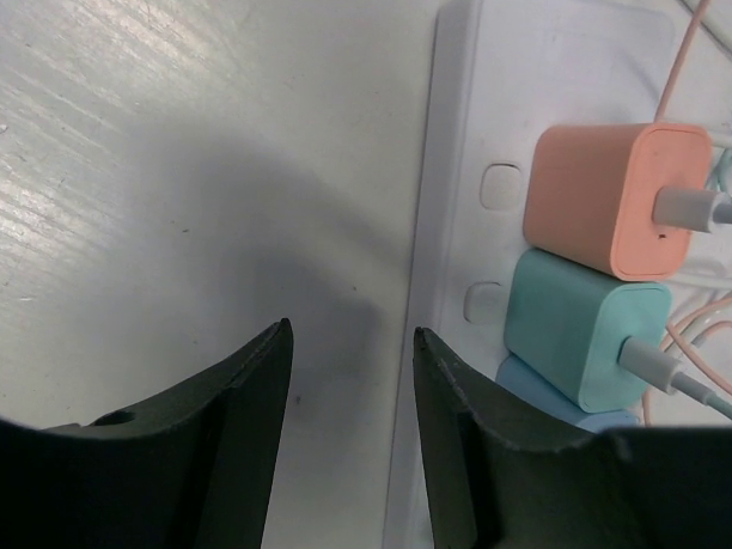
Camera-wise, the point at 334,385 or the point at 555,89, which is closer? Answer: point at 555,89
please estimate depth for the point at 16,363
In cm, please. Answer: 14.7
Would the point at 634,200 be farther from the viewpoint than the point at 542,284? Answer: No
Along the viewing direction, how far away is the point at 219,124 in cm? Answer: 14.9
What's the range from the camera to the point at 462,215 in cm? Answer: 15.7
